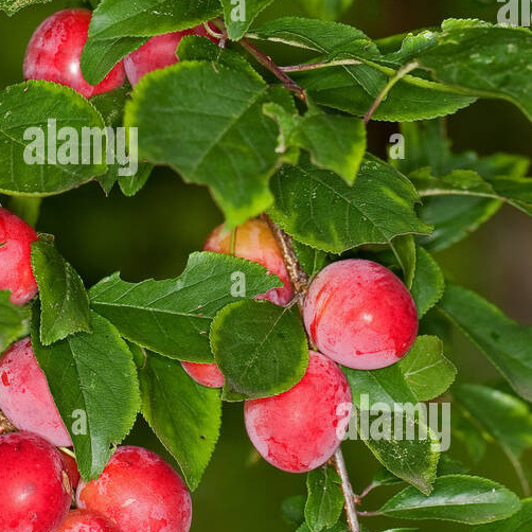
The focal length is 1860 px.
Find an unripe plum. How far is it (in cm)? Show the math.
Pixel: (301, 419)
Opposite edges: (264, 458), (343, 374)
Size in the image = sqrt((343 - 264)**2 + (458 - 374)**2) = 115 px
Physical size ~ 3.1 cm
Depth = focal length * physical size / size in the image = 1860 * 3.1 / 115 = 50.1 cm
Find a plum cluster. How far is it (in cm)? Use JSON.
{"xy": [0, 508], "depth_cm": 47.8}
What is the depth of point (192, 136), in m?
0.438
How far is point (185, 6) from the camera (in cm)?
47.1
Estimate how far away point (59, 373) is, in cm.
47.6
